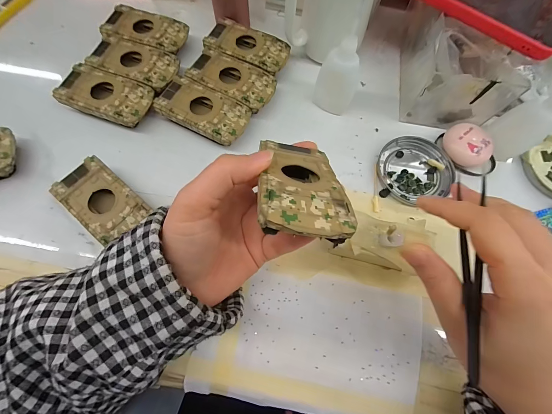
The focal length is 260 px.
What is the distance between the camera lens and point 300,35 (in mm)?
304

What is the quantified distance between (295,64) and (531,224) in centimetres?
28.6

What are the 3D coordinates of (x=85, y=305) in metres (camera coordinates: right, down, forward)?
(-0.102, 0.053, 0.139)

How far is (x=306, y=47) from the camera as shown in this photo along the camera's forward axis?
12.81 inches

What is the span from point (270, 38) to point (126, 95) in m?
0.176

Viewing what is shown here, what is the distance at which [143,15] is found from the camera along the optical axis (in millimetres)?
320

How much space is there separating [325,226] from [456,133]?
24.1cm

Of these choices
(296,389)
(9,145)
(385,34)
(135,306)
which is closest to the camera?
(135,306)

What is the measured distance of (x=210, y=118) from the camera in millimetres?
271

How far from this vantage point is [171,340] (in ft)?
0.465

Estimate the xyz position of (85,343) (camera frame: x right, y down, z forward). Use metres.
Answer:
(-0.101, 0.072, 0.137)

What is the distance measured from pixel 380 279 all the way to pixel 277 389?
0.423ft

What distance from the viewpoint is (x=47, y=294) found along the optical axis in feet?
0.531

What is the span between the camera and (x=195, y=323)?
0.143 m

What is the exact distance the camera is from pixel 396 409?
0.210 metres

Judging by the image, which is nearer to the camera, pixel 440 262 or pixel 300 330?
pixel 440 262

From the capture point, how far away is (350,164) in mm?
284

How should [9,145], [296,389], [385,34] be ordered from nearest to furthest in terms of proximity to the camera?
[296,389] < [9,145] < [385,34]

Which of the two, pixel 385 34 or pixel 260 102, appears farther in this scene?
pixel 385 34

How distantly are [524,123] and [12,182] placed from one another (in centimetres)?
52.4

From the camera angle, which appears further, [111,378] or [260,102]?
[260,102]

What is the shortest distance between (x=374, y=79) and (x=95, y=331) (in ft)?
1.200

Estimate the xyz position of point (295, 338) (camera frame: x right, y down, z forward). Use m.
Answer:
(0.017, 0.114, 0.225)
